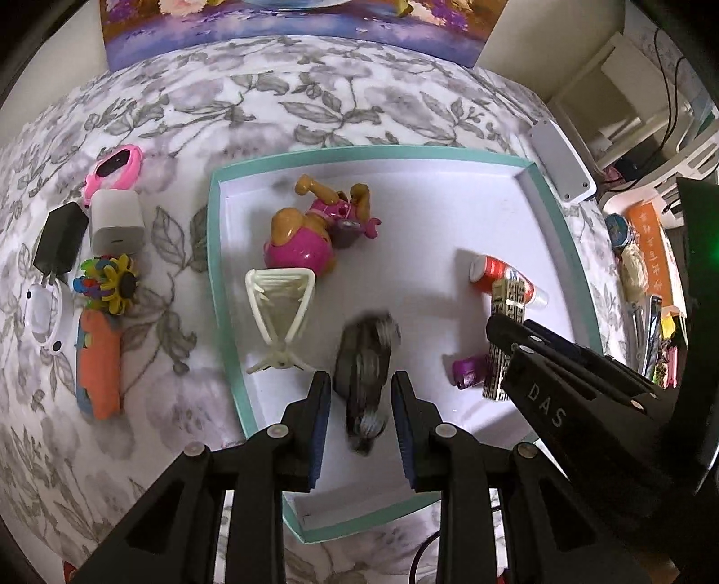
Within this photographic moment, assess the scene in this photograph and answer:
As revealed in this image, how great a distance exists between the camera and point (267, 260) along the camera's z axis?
140 mm

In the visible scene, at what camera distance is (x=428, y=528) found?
0.492 feet

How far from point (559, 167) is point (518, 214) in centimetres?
13.0

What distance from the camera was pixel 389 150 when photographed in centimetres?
17.3

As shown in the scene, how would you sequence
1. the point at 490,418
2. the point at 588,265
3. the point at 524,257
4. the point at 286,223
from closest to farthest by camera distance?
1. the point at 286,223
2. the point at 490,418
3. the point at 524,257
4. the point at 588,265

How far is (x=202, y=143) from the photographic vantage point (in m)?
0.170

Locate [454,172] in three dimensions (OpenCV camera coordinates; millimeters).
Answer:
(85, -120, 212)

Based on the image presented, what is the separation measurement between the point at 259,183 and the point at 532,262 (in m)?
0.235

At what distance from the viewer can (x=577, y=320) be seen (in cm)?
20.8

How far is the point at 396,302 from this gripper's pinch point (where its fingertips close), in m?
0.065

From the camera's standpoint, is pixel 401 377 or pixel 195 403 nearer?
pixel 401 377

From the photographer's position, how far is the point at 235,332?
152 millimetres

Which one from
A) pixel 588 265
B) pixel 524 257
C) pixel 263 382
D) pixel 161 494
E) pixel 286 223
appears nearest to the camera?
pixel 161 494

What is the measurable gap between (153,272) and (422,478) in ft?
0.626

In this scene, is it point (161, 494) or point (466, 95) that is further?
point (466, 95)

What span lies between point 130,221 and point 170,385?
110mm

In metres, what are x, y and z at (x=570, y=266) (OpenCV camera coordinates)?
(0.205, -0.041, 0.206)

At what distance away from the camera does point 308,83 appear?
0.205 meters

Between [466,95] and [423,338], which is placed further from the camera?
[466,95]

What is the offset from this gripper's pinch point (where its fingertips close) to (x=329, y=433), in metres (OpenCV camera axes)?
(-0.017, 0.040, 0.022)

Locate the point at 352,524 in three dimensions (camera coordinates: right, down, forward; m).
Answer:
(-0.003, 0.126, 0.125)

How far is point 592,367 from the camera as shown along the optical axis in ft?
0.371

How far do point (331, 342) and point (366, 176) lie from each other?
12.4 cm

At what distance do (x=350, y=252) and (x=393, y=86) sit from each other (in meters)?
0.217

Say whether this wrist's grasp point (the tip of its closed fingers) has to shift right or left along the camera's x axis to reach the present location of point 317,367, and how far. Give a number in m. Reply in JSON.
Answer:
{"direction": "left", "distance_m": 0.024}

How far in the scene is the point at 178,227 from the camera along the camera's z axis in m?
0.157

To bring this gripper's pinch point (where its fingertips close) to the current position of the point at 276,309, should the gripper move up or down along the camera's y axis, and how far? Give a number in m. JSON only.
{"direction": "up", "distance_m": 0.034}
